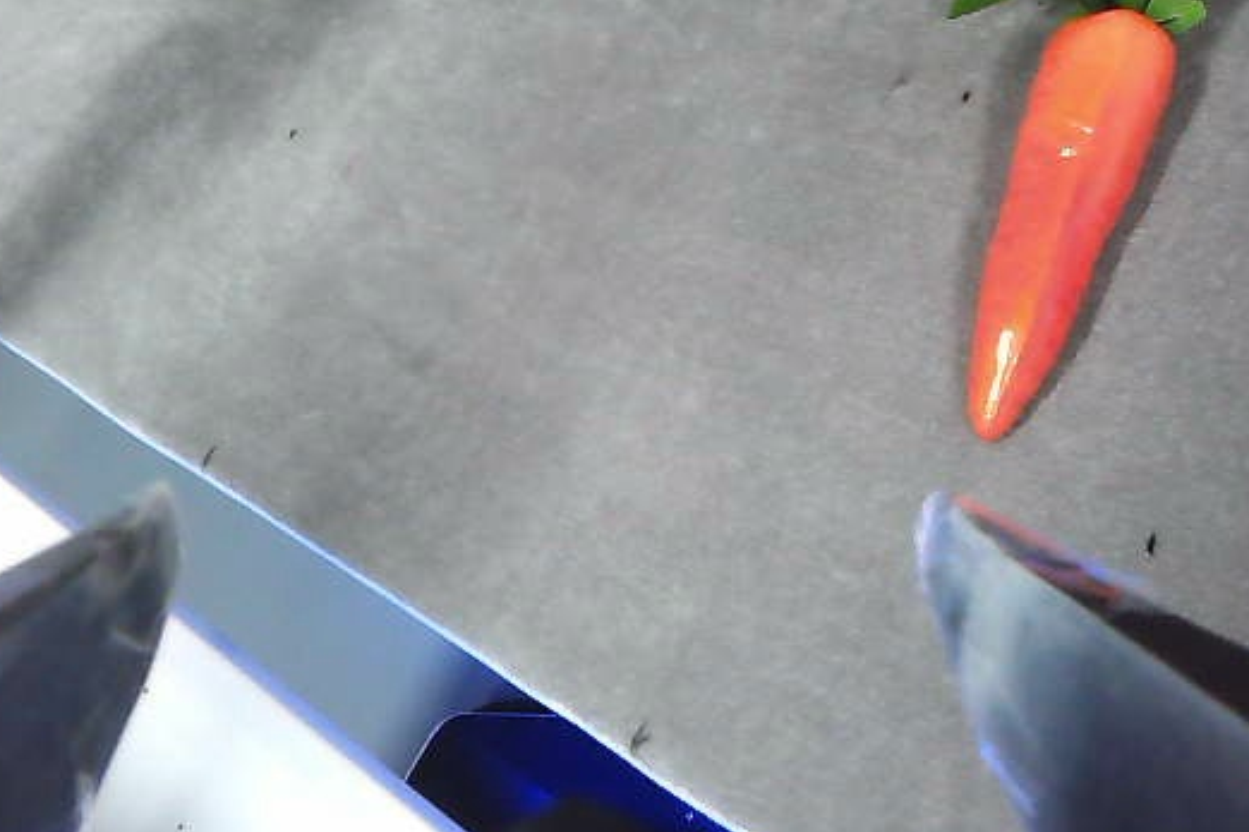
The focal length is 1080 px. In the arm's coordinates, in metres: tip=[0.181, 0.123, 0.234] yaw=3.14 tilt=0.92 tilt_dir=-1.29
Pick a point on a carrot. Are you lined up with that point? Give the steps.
Carrot: at (1065, 212)
Spot straight below the gripper: (813, 751)
Offset right in the image: about 0.097 m
Offset up in the image: about 0.144 m
Image right, in the arm's axes = (cos(yaw), sin(yaw)) = (cos(3.14), sin(3.14)) = (-1.000, 0.002)
Image up, in the arm's axes = (-sin(yaw), cos(yaw)) = (-0.002, -1.000)
Move = offset right * image right + offset up * image up = 0.097 * (-1.000, 0.002) + 0.144 * (-0.002, -1.000) = (-0.097, -0.144) m
Goal = tip + move = (0.181, 0.123) + (-0.097, -0.144) = (0.084, -0.021) m
Length of the move = sqrt((-0.097)^2 + (-0.144)^2) = 0.174 m
Lined up (within 0.02 m)? 0.174 >= 0.02, so no
